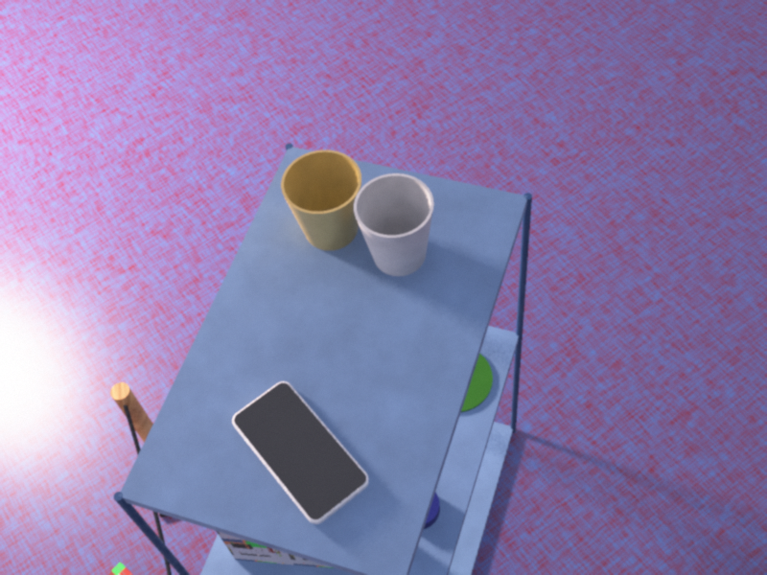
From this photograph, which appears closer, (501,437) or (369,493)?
(369,493)

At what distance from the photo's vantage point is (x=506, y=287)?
6.024 ft

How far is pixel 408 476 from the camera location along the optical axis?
0.97 metres

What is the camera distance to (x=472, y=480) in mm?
1295

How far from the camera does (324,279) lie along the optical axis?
3.619 ft

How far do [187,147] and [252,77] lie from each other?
0.23 m

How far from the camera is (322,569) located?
4.098 ft

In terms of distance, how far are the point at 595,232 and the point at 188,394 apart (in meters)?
1.06

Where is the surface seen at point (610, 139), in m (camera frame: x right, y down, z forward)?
(0.454, -0.297, 2.003)

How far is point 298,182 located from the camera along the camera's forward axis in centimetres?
110.1

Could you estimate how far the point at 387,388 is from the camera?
3.361 ft

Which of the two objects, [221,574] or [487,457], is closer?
[221,574]

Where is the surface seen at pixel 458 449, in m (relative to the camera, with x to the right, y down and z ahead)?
(0.099, 0.214, 1.320)

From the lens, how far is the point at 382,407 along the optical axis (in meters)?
1.01

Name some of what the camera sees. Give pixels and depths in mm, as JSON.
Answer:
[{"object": "phone", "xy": [300, 452], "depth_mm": 985}]

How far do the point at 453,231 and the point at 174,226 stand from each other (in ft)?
3.24

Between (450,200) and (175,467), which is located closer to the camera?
(175,467)

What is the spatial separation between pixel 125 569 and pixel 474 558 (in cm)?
54.9
